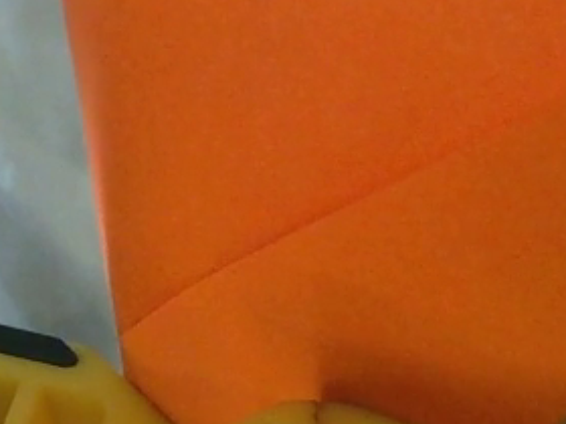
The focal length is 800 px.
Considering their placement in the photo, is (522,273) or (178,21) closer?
(522,273)

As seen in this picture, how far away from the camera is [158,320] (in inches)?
4.46

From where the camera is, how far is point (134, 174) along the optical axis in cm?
10.6

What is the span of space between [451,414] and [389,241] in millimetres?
18

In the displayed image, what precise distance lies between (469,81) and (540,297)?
0.019m

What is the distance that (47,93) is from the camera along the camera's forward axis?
0.127m

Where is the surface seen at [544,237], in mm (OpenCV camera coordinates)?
(21, 2, 63)

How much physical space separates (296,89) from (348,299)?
22 mm

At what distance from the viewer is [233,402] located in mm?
106

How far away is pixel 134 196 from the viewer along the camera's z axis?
108 mm

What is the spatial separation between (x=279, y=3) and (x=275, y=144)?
0.59 inches

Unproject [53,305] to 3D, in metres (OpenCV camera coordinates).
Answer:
(-0.043, 0.017, 0.152)

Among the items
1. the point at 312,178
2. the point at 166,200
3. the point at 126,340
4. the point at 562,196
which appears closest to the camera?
the point at 562,196

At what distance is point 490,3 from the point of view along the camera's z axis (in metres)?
0.060

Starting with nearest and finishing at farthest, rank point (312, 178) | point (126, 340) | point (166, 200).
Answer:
point (312, 178) → point (166, 200) → point (126, 340)

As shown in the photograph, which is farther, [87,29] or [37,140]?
[37,140]

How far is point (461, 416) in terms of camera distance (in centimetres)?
7.7

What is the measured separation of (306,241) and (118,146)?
0.116 ft

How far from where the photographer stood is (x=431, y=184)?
69 millimetres

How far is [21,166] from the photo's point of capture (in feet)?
0.472

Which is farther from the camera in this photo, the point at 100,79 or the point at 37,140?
the point at 37,140

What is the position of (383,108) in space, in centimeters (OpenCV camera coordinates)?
(0.9, -0.9, 7.1)
